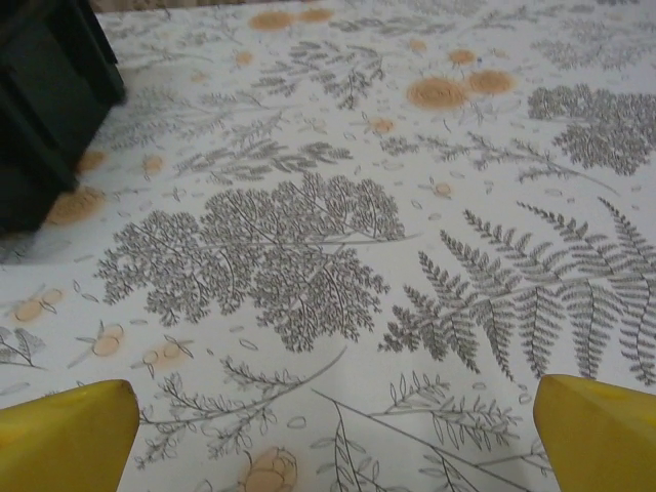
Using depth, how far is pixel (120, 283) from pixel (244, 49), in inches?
About 9 inches apart.
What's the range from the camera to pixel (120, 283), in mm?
Around 194 millimetres.
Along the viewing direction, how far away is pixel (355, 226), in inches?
Around 8 inches.
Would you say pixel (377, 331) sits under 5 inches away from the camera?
No.
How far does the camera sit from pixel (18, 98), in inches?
The camera is 8 inches from pixel (18, 98).
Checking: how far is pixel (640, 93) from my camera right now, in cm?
Somewhere near 26 centimetres.
